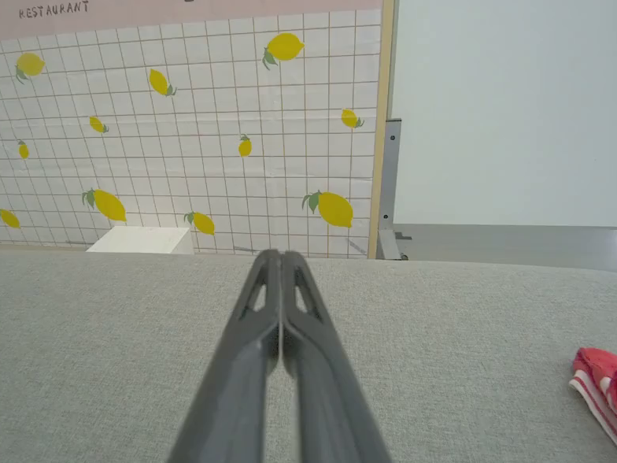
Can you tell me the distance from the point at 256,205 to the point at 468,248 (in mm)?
615

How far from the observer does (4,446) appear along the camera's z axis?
0.223 metres

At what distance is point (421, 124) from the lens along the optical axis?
3.263 ft

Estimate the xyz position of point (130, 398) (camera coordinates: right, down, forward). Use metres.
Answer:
(-0.124, 0.116, 0.260)

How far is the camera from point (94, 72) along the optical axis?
32.39 inches

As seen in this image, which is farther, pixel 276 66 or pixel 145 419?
pixel 276 66

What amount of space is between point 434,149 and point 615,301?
70.0 cm

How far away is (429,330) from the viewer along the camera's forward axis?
329mm

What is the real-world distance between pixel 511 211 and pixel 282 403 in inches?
39.54

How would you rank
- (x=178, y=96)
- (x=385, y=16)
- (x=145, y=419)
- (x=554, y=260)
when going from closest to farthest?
(x=145, y=419) < (x=385, y=16) < (x=178, y=96) < (x=554, y=260)

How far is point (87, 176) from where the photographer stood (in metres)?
0.949

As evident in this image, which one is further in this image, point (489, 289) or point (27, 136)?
point (27, 136)

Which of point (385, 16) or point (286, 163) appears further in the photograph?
point (286, 163)

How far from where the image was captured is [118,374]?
277 millimetres

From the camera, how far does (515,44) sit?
89.7cm

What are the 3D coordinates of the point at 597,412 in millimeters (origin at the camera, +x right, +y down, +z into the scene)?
(179, 113, 257)

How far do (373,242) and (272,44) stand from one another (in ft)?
1.644

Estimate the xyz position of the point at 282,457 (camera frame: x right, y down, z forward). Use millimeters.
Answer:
(-15, 131, 226)

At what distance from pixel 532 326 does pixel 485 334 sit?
0.147 feet

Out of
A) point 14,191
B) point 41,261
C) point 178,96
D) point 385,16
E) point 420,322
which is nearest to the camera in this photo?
point 420,322

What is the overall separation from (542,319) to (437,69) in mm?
748

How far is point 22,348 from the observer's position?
0.299 metres

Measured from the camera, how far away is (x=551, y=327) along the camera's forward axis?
0.338m
